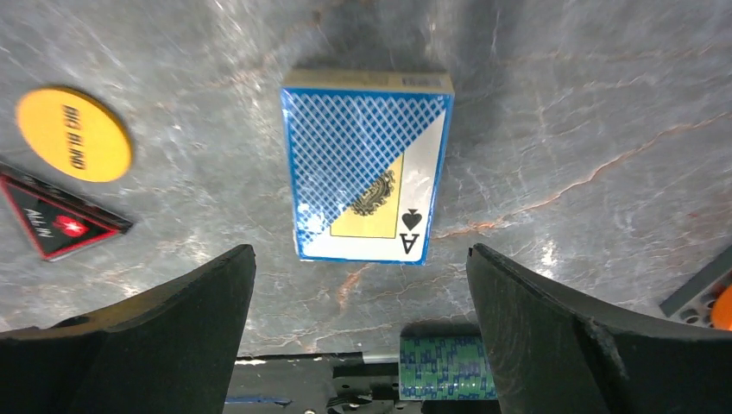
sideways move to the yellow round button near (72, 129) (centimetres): left by 13.2
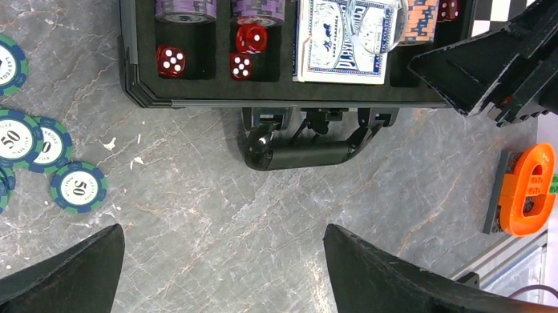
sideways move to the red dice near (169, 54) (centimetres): left by 3.6
